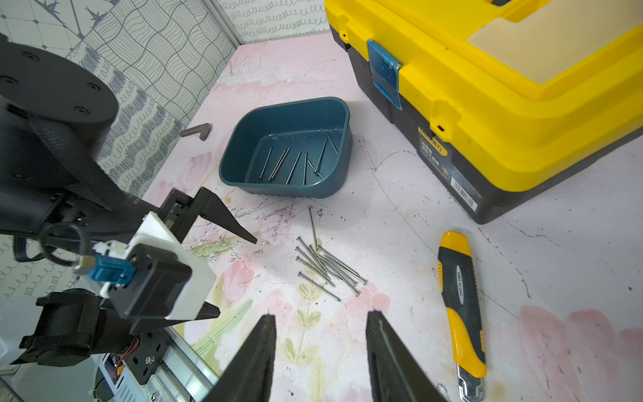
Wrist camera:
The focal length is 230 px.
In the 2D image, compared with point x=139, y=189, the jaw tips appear lower.
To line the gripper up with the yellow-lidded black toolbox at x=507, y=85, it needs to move 0.123 m to the right.
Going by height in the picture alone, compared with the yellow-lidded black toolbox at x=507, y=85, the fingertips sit lower.
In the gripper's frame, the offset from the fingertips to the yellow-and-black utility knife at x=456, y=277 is 0.151 m to the right, 0.098 m down and 0.125 m forward.
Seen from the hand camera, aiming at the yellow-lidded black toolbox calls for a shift up.
